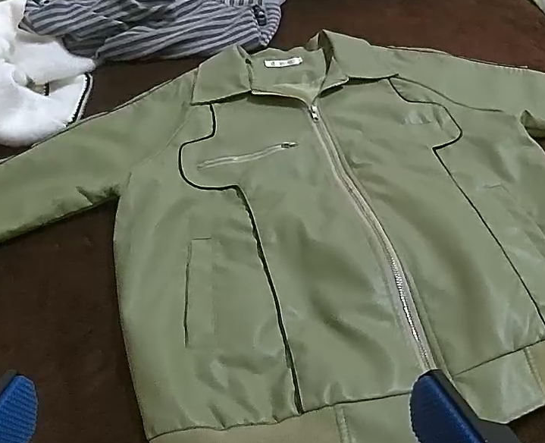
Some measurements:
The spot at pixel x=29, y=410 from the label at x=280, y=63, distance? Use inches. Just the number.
27.6
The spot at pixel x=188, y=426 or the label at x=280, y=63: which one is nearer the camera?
spot at pixel x=188, y=426
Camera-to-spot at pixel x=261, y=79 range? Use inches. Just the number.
26.7
